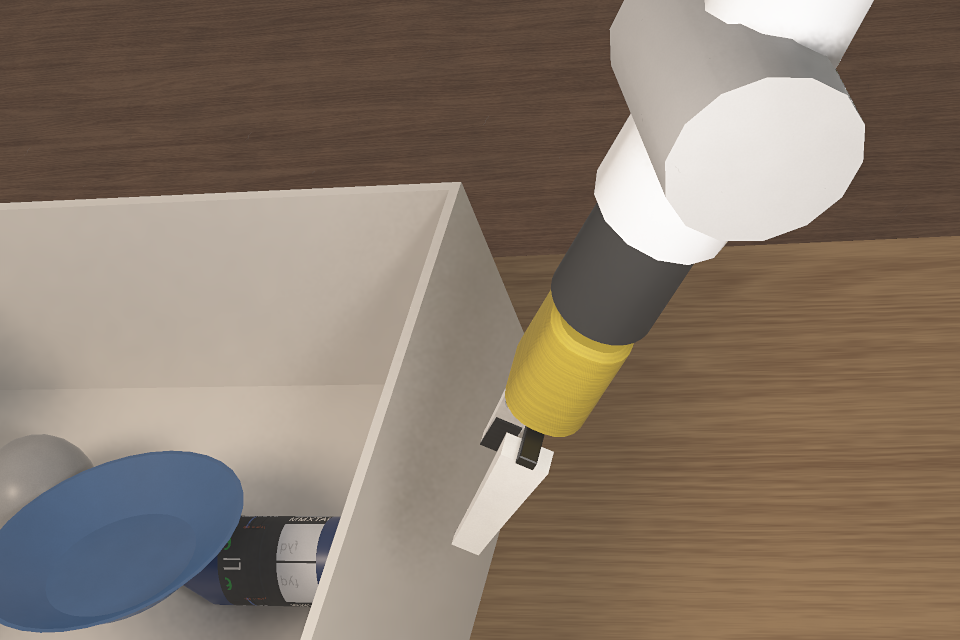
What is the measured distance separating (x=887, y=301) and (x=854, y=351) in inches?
1.64

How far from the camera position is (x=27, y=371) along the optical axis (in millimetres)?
1644

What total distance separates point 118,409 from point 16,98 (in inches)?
71.60

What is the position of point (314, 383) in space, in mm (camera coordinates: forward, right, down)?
(1582, -104, 40)

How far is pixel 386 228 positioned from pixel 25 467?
0.264 meters

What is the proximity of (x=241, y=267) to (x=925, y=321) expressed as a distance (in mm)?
408

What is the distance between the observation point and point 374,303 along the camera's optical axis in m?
1.508

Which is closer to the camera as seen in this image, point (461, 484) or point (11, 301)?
point (461, 484)

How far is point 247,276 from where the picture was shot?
151.6cm

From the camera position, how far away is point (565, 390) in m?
1.079

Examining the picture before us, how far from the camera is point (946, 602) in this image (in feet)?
4.381

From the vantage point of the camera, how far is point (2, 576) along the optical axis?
4.738ft

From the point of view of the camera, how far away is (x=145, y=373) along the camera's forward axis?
1.616 meters

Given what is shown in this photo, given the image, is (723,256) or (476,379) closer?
(476,379)

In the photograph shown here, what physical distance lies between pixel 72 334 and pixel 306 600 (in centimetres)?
27.9

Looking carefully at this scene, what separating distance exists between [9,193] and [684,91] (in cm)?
239.1

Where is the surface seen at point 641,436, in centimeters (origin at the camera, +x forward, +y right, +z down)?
(147.8, 9.5, 6.9)

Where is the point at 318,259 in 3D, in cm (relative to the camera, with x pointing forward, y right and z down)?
(148.9, -9.6, -3.6)

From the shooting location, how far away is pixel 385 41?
3.212m

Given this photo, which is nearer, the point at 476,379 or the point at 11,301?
the point at 476,379

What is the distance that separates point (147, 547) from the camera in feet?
4.755
